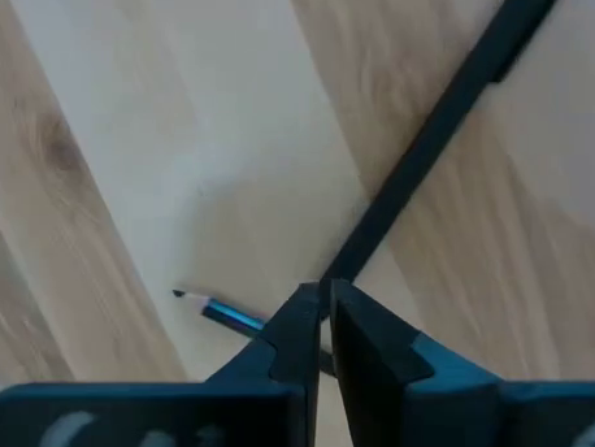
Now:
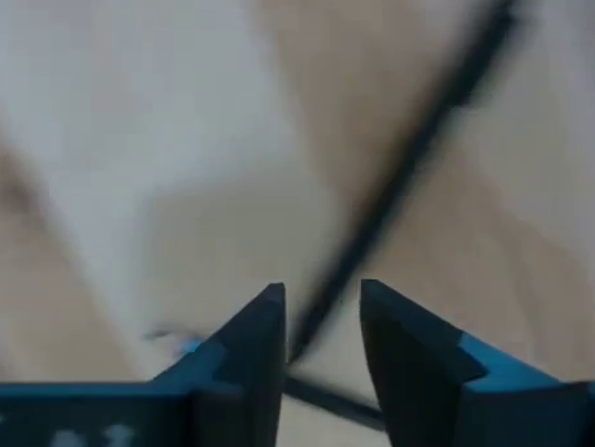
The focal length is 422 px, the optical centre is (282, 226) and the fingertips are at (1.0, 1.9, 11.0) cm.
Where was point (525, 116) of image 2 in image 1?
[550, 91]
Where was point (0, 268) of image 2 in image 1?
[44, 224]
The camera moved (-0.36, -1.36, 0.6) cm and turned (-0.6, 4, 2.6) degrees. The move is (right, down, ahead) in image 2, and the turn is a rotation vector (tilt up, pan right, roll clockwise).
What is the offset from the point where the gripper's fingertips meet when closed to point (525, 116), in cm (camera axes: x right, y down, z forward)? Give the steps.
Same point in image 1: (550, 91)
Lens distortion: small
Without the rotation = (550, 91) rotated by (0.6, -4, -2.6) degrees = (505, 81)
Parallax in y = 81 - 116 = -35 px
Pixels from centre = 81 - 226 = -145 px
Depth = (focal length * move down - pixels from centre * move ahead) / parallax = (422 * (-1.36) - (-145) * 0.6) / (-35) = (-573.92 - (-87)) / (-35) = -486.92 / (-35) = 13.9 cm
Right of the camera = (x - centre x) * depth / focal length = (525 - 282) * 13.9 / 422 = 8.0 cm
Down from the camera = (y - centre y) * depth / focal length = (116 - 226) * 13.9 / 422 = -3.6 cm
From the fingertips = (right, down, depth) - fingertips = (8.0, -3.6, 13.9) - (1.0, 1.9, 11.0) = (7.0, -5.5, 2.9) cm
Between the fingers? no
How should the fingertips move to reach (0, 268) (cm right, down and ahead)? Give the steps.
Same point in image 1: (44, 224)
Lens distortion: small
Without the rotation = (44, 224) rotated by (0.6, -4, -2.6) degrees = (4, 231)
Parallax in y = 231 - 268 = -37 px
Pixels from centre = 231 - 226 = 5 px
Depth = (focal length * move down - pixels from centre * move ahead) / parallax = (422 * (-1.36) - 5 * 0.6) / (-37) = (-573.92 - 3) / (-37) = -576.92 / (-37) = 15.6 cm
Right of the camera = (x - centre x) * depth / focal length = (0 - 282) * 15.6 / 422 = -10.4 cm
Down from the camera = (y - centre y) * depth / focal length = (268 - 226) * 15.6 / 422 = 1.6 cm
From the fingertips = (right, down, depth) - fingertips = (-10.4, 1.6, 15.6) - (1.0, 1.9, 11.0) = (-11.4, -0.3, 4.6) cm
Between the fingers? no
